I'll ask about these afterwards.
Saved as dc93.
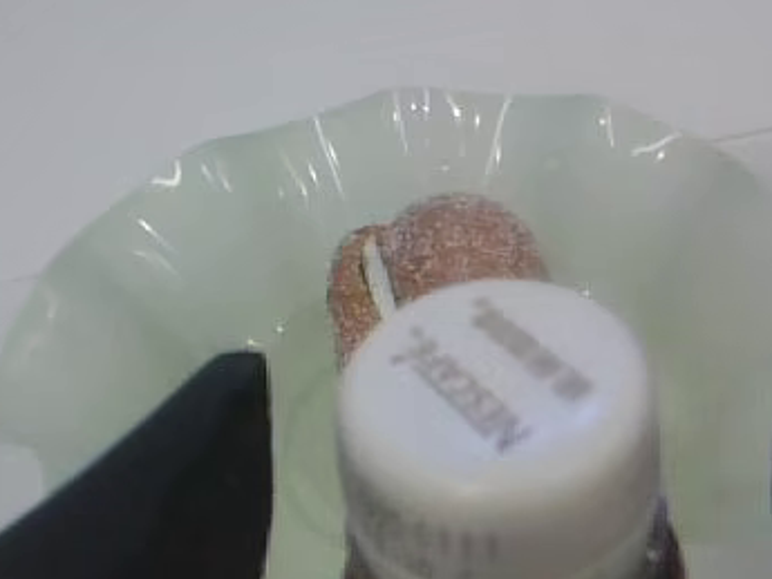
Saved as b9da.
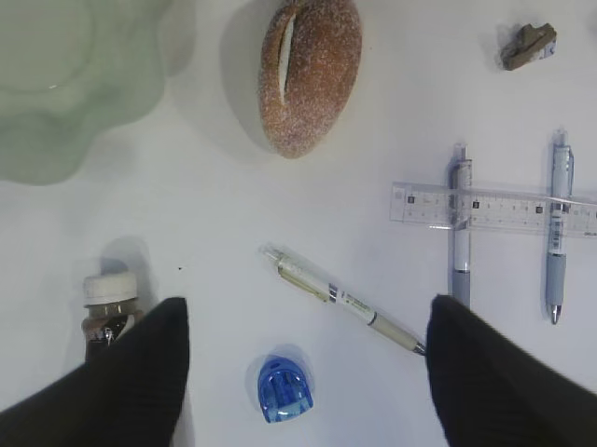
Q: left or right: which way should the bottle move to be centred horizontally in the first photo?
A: Left.
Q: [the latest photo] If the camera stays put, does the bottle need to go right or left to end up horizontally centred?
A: Right.
